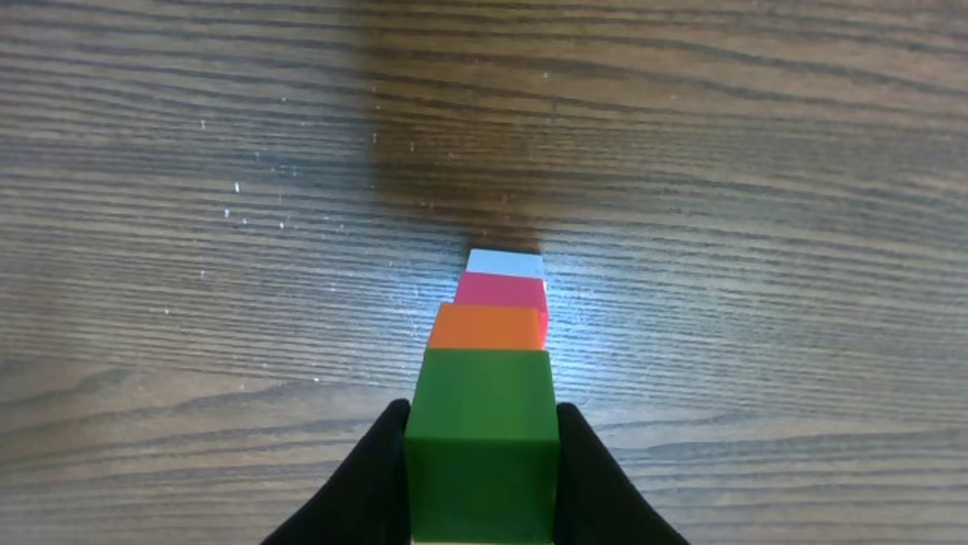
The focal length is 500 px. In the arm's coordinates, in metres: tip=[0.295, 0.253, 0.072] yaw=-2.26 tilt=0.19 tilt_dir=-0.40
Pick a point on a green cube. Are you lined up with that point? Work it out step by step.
Green cube: pixel (483, 401)
Spot straight below the gripper: (483, 429)
Gap right in the picture ≈ 0.000 m
Gap up in the picture ≈ 0.011 m
Picture right, in the arm's axes = (cos(yaw), sin(yaw)) = (cos(-2.26), sin(-2.26)) = (-0.636, -0.772)
Picture up, in the arm's axes = (-sin(yaw), cos(yaw)) = (0.772, -0.636)
Move = gap right × picture right + gap up × picture up = 0.000 × (-0.636, -0.772) + 0.011 × (0.772, -0.636) = (0.008, -0.007) m
Goal = tip + move = (0.295, 0.253) + (0.008, -0.007) = (0.303, 0.246) m
Length of the move = √(0.008² + (-0.007)²) = 0.011 m
Lined up (within 0.02 m)? 0.011 < 0.02, so yes
